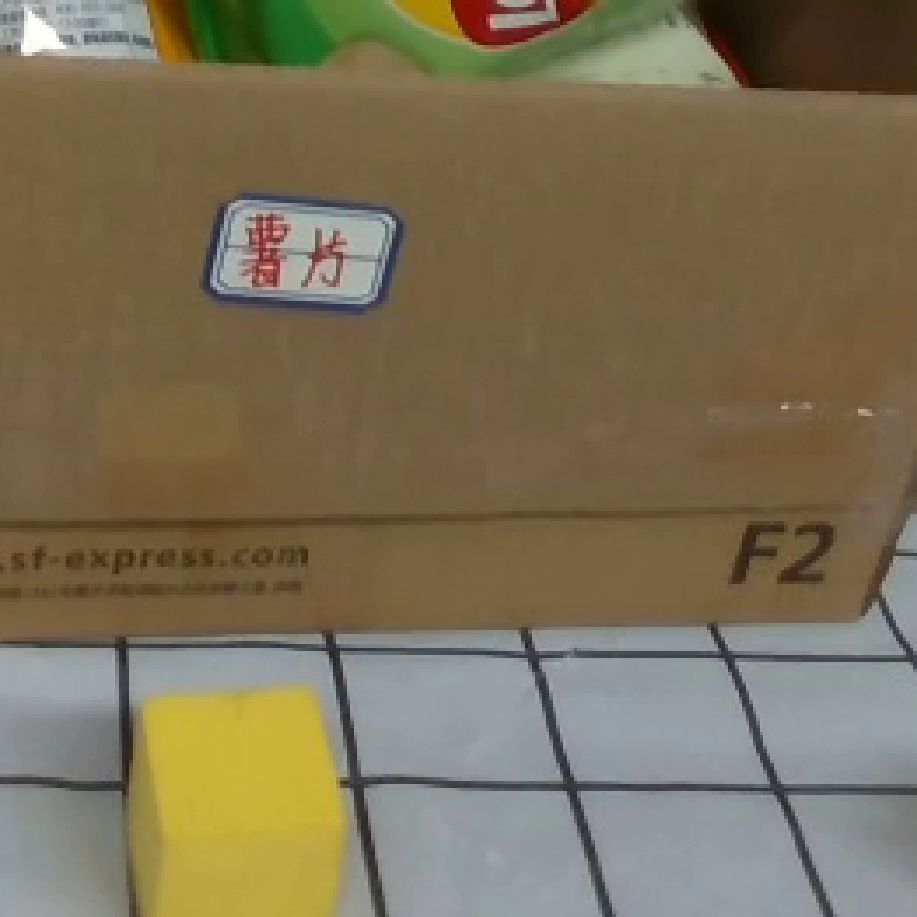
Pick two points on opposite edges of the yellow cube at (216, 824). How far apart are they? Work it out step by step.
Real size ≈ 4.2 cm
Endpoints: (132, 830), (345, 817)
Apparent size = √((345 - 132)² + (830 - 817)²) = 213 px
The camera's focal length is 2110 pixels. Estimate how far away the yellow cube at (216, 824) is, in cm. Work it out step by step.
Distance = focal length · real size / apparent size = 2110 · 4.2 / 213 = 41.6 cm
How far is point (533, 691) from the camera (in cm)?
48.2
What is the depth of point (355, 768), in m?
0.453
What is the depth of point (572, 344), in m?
0.451
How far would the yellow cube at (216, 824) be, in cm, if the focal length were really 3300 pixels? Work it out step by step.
Distance = focal length · real size / apparent size = 3300 · 4.2 / 213 = 65.1 cm
